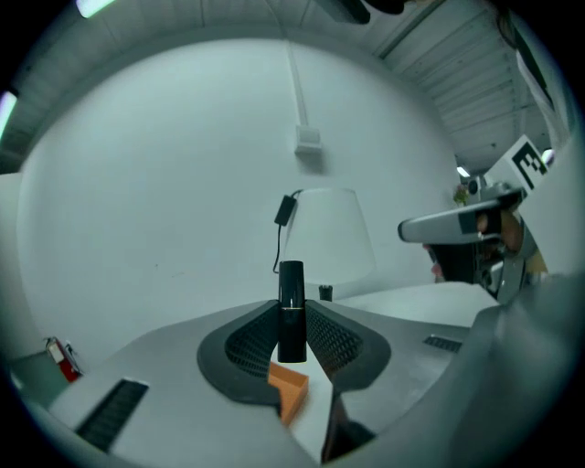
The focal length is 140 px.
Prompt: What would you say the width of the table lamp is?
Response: 17.1cm

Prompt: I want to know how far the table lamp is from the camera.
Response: 24.0cm

